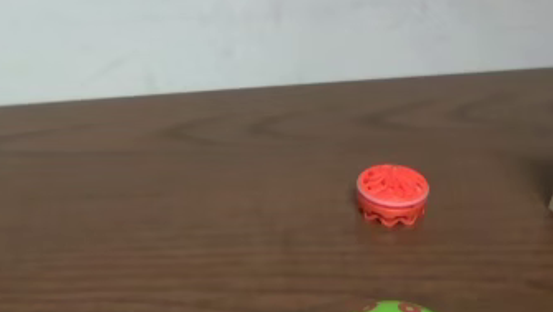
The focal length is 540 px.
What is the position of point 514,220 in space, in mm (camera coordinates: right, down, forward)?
(172, 47, 398)

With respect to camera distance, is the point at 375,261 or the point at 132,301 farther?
the point at 375,261

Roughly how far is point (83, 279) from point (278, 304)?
13.1 centimetres

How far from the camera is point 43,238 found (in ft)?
1.261

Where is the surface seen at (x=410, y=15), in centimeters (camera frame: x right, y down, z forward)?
(14.3, -15.1, 59.1)

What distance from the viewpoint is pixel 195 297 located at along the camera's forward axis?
1.088 feet

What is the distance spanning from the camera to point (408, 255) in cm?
36.5

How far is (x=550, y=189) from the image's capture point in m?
0.432

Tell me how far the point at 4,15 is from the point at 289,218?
0.373m

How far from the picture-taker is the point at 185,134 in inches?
20.34

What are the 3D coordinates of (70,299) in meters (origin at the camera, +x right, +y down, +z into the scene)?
(-0.132, 0.091, 0.331)

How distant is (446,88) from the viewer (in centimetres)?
60.0

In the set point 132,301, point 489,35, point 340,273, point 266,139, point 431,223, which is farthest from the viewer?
point 489,35

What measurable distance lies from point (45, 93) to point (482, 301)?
48.7 centimetres

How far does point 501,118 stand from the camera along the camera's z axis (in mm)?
537

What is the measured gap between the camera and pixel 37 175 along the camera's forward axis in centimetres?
45.9

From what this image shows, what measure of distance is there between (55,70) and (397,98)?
36.9cm

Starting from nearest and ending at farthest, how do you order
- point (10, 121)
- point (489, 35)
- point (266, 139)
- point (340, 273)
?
point (340, 273) → point (266, 139) → point (10, 121) → point (489, 35)

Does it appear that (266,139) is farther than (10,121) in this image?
No

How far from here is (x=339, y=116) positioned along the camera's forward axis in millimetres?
545

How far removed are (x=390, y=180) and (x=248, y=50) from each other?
0.847 ft

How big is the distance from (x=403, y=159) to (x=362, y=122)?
0.071 m

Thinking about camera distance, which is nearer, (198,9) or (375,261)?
(375,261)
